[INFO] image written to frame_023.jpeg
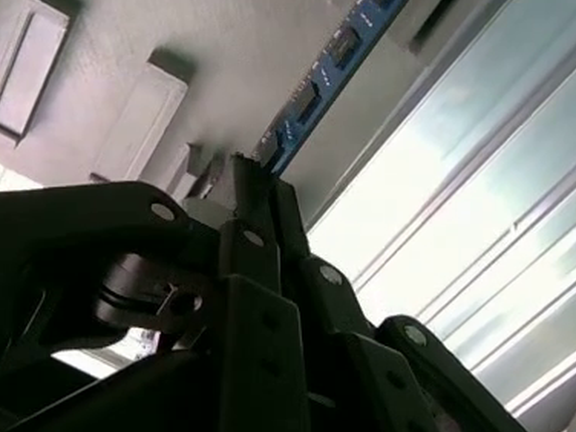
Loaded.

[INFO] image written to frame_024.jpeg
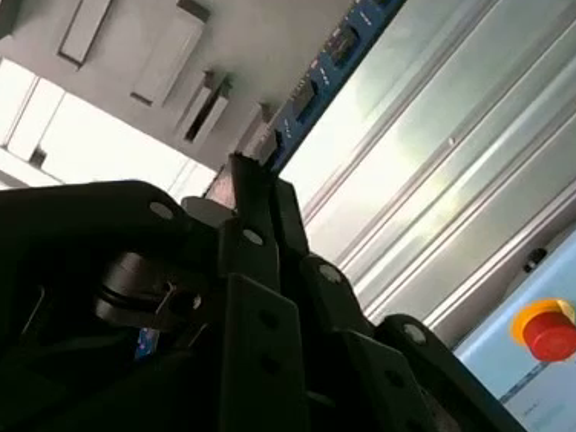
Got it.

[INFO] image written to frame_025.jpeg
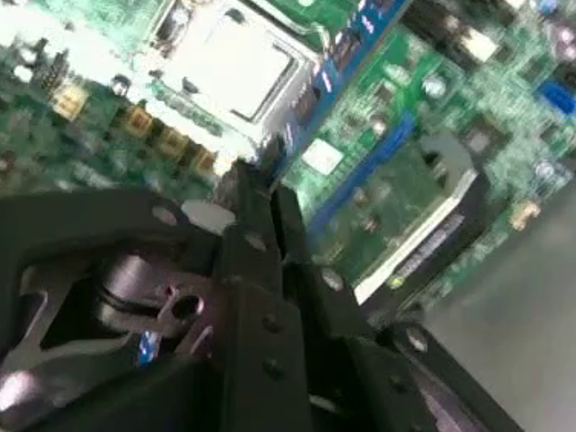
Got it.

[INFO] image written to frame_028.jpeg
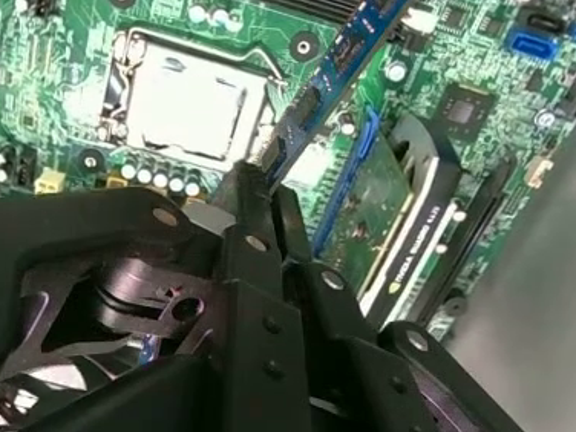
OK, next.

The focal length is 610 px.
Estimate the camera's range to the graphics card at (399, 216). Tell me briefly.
Depth: 8.2 inches.

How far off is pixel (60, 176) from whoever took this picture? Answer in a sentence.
The camera is 10.6 inches from pixel (60, 176).

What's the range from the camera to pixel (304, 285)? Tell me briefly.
5.0 inches or so.

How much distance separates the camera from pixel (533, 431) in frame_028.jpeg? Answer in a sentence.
The camera is 9.7 inches from pixel (533, 431) in frame_028.jpeg.

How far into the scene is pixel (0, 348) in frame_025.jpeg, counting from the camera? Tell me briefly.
Approximately 2.7 inches.

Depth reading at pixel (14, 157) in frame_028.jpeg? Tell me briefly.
Depth: 10.5 inches.

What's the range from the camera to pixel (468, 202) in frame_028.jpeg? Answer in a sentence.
Its depth is about 11.3 inches.

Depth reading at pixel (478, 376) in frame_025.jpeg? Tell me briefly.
11.2 inches.

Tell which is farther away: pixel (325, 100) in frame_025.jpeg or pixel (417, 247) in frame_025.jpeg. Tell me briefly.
Pixel (417, 247) in frame_025.jpeg.

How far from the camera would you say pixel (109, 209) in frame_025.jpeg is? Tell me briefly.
Close to 4.2 inches.

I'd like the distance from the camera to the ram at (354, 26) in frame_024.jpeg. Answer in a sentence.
I'd estimate 6.7 inches.

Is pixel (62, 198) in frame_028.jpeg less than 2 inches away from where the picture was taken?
Nope

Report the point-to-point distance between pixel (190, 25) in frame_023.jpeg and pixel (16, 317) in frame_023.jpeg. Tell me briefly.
6.5 inches or so.

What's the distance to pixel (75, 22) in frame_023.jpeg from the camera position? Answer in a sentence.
It's roughly 8.5 inches from the lens.

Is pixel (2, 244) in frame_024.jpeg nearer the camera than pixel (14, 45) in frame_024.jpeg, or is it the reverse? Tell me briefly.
Pixel (2, 244) in frame_024.jpeg, it seems.

